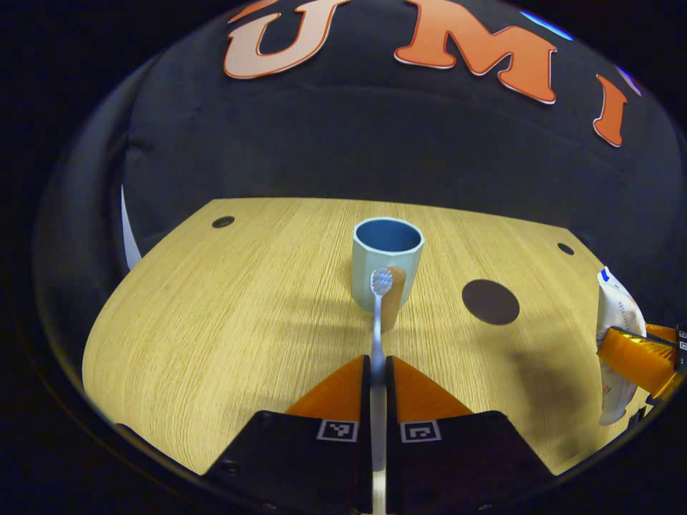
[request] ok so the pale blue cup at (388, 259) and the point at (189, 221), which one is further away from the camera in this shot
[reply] The point at (189, 221)
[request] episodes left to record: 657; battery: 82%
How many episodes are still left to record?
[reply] There are 657 episodes left to record.
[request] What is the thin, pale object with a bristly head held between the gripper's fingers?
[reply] A toothbrush
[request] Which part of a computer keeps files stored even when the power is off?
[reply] The storage drive
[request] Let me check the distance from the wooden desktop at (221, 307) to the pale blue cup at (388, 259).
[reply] 0.239 meters
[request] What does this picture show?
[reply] It shows a wide-angle view of a gripper holding a toothbrush near a pale cup on a wooden table, with a dark lettered cloth behind.
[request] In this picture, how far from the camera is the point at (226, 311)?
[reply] 0.278 meters
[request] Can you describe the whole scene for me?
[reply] A gripper with orange and black fingers holds a toothbrush upright in front of a pale blue cup on a light wooden table. At the right, another orange gripper holds a white object. Behind the table is a dark cloth with large orange and pale letters on it.
